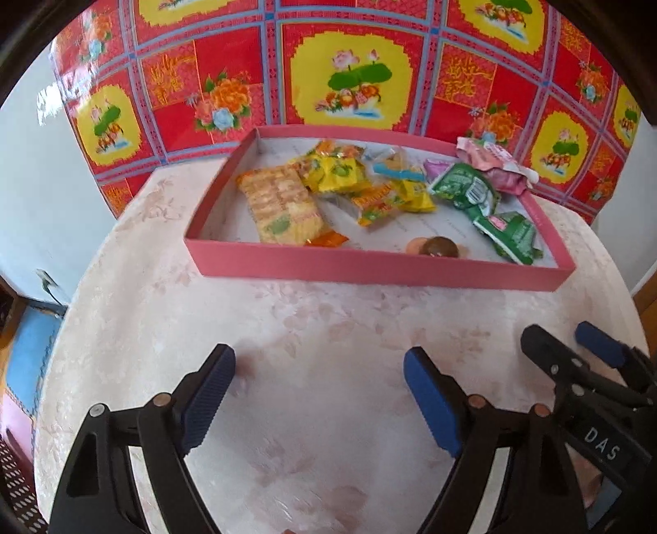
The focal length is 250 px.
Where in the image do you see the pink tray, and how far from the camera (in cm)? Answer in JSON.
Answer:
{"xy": [382, 269], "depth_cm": 13.0}

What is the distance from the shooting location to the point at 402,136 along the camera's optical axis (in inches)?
8.69

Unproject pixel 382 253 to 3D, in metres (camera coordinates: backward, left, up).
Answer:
(-0.119, -0.032, 0.013)

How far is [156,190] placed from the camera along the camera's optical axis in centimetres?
20.5

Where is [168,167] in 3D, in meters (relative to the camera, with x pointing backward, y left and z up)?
(-0.238, 0.178, 0.134)

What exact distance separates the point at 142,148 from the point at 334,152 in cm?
23.5

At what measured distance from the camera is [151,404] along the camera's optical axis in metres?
0.062

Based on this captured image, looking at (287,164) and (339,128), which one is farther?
(339,128)

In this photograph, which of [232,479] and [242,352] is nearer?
[232,479]

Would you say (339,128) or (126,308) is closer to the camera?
(126,308)

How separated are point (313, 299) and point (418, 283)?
0.062 m

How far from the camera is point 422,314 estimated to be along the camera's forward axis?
0.437 ft

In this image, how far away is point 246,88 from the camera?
18.3 cm

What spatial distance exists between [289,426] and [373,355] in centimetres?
5.3

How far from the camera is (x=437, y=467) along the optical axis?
0.274ft

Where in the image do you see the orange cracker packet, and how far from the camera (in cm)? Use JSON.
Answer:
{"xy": [281, 206], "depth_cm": 14.7}

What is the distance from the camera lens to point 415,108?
0.641ft

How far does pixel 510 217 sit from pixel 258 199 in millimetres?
184

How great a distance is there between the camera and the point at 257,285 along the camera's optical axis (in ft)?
0.468
